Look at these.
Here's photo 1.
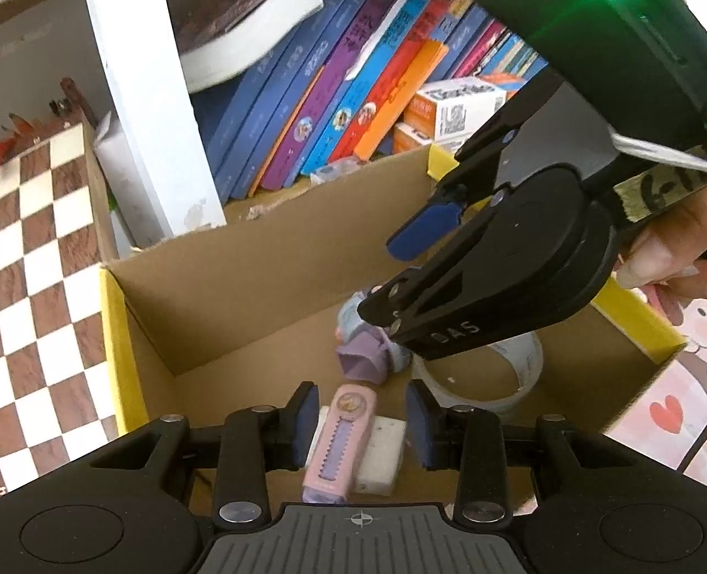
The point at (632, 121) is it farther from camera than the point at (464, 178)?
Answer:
nope
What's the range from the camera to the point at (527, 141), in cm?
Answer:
13.1 cm
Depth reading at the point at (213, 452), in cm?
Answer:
9.0 cm
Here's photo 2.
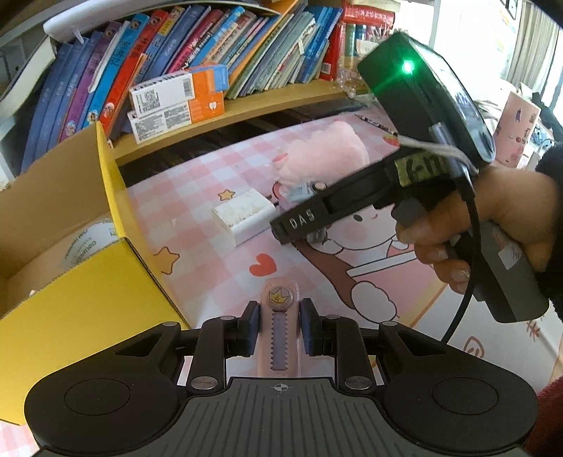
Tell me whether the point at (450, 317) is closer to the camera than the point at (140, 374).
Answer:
nope
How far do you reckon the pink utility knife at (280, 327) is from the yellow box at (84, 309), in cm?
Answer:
10.8 cm
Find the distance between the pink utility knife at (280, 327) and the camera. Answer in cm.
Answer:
13.3 cm
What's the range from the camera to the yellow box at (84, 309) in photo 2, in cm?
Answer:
10.9 cm
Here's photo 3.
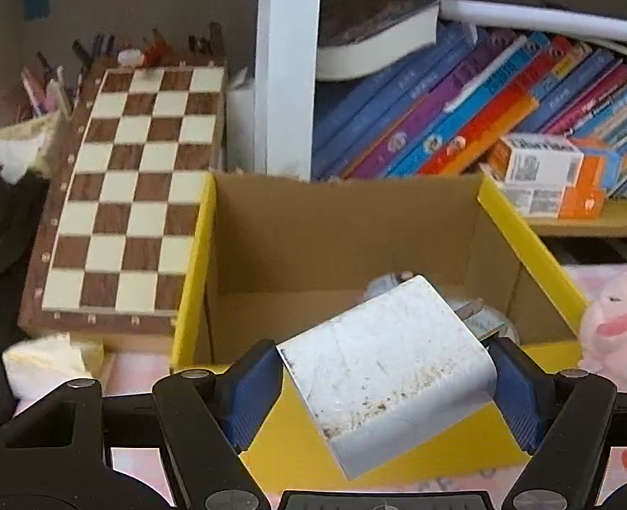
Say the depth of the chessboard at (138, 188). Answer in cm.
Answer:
42.0 cm
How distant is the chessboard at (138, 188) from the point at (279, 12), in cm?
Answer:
18.2 cm
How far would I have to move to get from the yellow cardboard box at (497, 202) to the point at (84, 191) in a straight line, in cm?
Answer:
34.5 cm
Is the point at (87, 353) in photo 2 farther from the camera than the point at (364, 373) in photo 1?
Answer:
nope
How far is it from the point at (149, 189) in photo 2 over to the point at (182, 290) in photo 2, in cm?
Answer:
17.0 cm
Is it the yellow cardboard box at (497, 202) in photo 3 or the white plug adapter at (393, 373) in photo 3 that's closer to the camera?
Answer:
the white plug adapter
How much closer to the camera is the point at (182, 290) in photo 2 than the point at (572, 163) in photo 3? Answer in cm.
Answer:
27.9 cm
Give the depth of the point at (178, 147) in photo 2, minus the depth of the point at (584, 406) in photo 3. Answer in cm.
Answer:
41.0 cm
